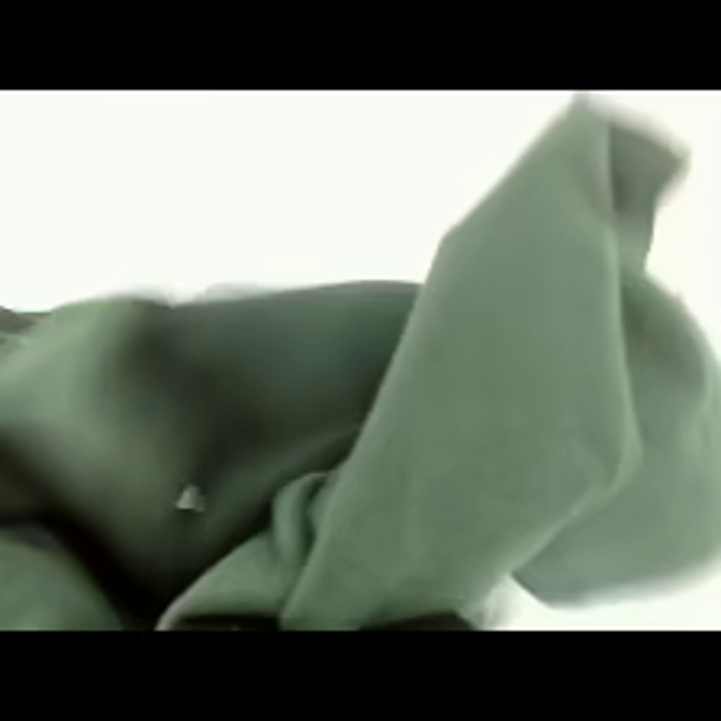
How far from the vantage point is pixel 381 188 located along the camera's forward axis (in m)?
0.367

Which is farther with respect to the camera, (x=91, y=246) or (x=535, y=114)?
(x=91, y=246)

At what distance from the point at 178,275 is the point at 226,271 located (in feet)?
0.122

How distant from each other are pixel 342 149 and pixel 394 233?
0.170 ft

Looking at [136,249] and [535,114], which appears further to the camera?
[136,249]

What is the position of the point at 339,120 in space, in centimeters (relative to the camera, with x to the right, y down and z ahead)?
(1.3, -14.1, 37.2)

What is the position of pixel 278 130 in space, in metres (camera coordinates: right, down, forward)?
(-0.018, -0.144, 0.392)

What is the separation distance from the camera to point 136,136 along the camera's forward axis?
449 mm

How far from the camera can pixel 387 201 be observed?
367 millimetres

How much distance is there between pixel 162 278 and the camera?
0.451 m

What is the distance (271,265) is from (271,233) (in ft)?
0.057

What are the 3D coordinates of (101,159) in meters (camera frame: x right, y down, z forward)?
(-0.136, -0.155, 0.475)

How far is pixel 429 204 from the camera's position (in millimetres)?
356

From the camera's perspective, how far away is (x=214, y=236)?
42.7 cm

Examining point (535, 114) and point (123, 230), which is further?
point (123, 230)

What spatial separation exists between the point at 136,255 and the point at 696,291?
315mm

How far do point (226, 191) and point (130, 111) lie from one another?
92 mm

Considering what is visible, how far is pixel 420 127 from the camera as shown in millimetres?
351

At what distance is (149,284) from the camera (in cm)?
45.7

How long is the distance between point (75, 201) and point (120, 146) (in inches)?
2.17

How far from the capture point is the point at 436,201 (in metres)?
0.354
